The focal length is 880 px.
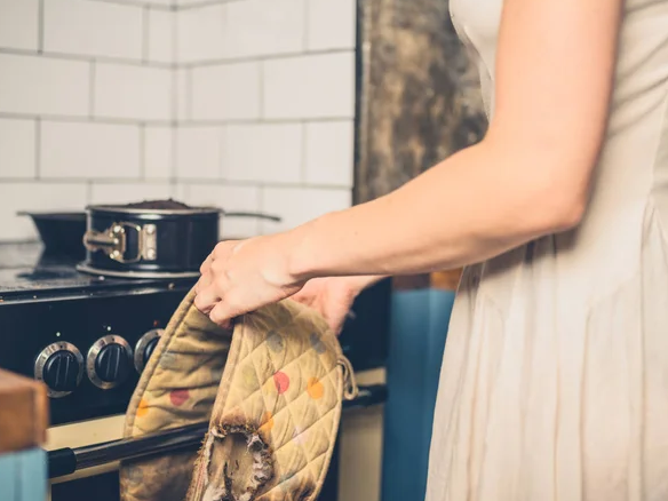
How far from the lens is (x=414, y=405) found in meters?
1.42

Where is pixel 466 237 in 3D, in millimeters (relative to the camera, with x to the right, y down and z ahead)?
(105, -10, 699)

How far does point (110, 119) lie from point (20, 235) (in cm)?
28

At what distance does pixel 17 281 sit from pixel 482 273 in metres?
0.58

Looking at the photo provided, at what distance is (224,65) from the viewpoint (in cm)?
167

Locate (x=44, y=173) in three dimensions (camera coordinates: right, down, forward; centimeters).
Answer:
(-53, -14, 160)

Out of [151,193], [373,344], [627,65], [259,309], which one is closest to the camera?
[627,65]

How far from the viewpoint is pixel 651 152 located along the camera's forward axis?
765 mm

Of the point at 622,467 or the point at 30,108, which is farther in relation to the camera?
the point at 30,108

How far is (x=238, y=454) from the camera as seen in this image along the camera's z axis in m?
0.92

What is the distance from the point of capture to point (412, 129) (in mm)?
1455

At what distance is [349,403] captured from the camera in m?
1.26

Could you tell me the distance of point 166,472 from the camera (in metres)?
1.05

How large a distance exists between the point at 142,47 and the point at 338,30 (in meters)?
0.46

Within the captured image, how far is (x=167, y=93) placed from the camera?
1762mm

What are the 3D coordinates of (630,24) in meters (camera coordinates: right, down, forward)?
(0.25, -0.19, 0.74)

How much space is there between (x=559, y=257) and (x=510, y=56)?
21 centimetres

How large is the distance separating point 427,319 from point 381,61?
42cm

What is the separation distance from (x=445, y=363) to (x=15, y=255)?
0.78 meters

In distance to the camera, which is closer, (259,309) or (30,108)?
(259,309)

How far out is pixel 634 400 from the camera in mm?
764

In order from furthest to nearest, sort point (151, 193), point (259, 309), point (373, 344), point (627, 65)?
point (151, 193)
point (373, 344)
point (259, 309)
point (627, 65)

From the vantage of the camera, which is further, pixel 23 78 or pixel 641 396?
pixel 23 78
